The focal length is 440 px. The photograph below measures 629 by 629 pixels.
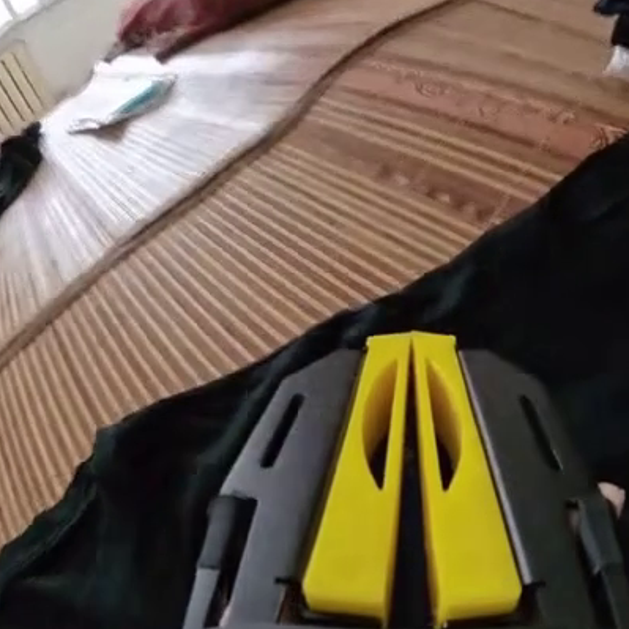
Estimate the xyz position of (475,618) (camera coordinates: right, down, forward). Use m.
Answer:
(0.023, 0.047, 0.056)

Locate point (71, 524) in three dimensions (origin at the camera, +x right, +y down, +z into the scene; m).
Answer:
(-0.161, 0.128, 0.248)

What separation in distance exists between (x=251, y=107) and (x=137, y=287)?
0.850 feet

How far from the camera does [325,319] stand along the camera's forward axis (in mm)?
277

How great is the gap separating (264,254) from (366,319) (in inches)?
4.27

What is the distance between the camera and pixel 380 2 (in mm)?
575

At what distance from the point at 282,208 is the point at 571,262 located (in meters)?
0.23

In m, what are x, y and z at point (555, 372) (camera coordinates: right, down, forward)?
(0.122, 0.030, 0.202)

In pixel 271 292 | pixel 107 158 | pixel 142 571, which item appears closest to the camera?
pixel 142 571

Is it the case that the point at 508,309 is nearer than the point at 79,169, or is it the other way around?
the point at 508,309

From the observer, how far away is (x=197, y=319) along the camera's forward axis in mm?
316

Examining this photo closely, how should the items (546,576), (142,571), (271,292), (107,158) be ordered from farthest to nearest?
1. (107,158)
2. (271,292)
3. (142,571)
4. (546,576)

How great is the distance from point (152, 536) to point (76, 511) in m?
0.07

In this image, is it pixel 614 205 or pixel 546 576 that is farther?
pixel 614 205

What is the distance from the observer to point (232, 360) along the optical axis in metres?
0.28

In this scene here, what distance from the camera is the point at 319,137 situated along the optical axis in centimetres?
40.2

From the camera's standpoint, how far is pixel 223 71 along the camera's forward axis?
1.975 feet

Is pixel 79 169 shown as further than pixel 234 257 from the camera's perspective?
Yes

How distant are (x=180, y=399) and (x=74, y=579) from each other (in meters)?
0.13

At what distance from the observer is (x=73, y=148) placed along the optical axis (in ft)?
2.35

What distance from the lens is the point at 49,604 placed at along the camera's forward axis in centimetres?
22.0

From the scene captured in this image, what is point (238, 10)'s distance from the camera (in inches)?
30.45

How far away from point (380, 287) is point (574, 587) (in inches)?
9.15
